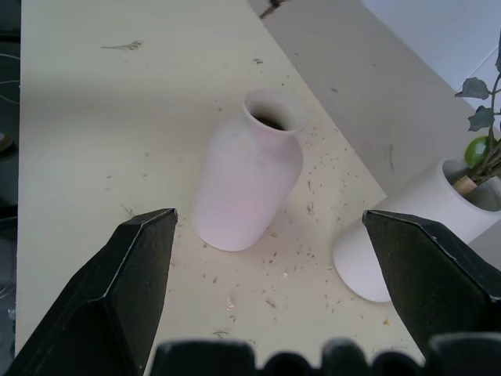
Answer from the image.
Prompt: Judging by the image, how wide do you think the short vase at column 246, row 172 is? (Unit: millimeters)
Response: 71 mm

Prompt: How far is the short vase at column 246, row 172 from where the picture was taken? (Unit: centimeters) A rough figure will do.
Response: 22 cm

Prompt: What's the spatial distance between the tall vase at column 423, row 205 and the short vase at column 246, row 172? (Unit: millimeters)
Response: 135 mm

